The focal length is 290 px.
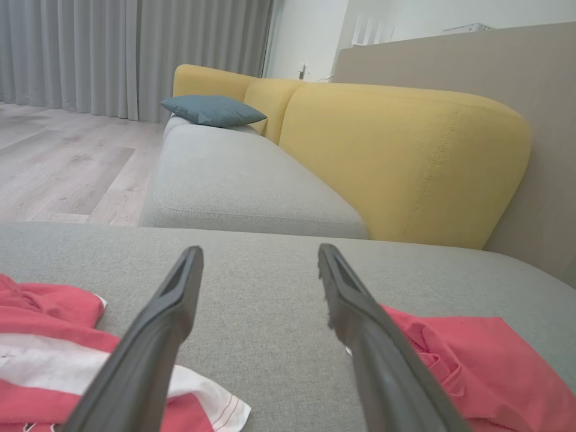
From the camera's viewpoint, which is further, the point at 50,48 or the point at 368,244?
the point at 50,48

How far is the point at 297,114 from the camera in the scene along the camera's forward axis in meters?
1.475

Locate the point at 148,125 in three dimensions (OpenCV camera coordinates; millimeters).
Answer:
(-1561, -1024, 3180)

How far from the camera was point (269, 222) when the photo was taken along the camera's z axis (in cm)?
66.9

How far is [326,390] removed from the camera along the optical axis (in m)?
0.240

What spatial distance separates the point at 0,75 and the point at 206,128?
3119mm

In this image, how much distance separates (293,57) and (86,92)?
233.1cm

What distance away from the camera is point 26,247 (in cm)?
32.4

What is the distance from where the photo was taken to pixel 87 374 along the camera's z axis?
176 mm

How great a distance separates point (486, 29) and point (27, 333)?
4.237 feet

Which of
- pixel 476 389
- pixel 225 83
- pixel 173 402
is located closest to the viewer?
pixel 173 402

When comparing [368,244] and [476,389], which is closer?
[476,389]

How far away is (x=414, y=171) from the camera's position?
728mm

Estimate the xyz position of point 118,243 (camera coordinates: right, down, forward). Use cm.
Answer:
(-22.7, 3.7, 37.1)

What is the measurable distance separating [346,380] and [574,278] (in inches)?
29.97

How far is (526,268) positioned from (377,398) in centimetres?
75.4

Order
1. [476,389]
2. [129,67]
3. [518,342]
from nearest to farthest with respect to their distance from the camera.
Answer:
[476,389]
[518,342]
[129,67]

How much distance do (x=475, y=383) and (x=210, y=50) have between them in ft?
12.643

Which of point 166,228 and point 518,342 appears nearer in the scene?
point 518,342

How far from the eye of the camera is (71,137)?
2.115 m

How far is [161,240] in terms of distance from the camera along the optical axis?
0.404 meters

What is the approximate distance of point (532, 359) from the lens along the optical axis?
0.899 feet

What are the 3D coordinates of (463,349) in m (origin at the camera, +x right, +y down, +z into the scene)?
(0.149, 0.114, 0.255)
